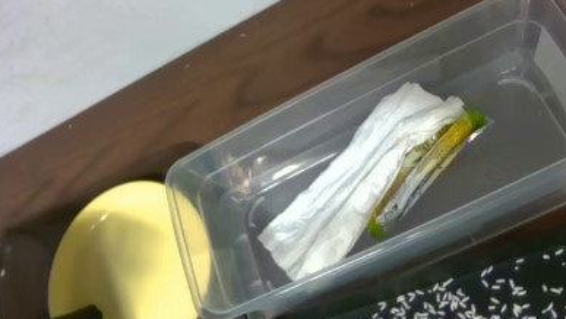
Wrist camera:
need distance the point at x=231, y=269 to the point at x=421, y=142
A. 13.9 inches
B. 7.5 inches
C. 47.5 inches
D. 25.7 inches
B.
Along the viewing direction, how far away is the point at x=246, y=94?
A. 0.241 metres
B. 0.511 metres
B.
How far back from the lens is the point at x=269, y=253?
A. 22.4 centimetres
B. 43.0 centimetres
B.
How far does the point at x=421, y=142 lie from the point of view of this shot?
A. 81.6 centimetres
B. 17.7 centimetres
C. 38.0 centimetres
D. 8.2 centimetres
C.
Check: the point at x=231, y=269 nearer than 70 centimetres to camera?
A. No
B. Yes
B.
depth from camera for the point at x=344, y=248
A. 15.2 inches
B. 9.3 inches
A.
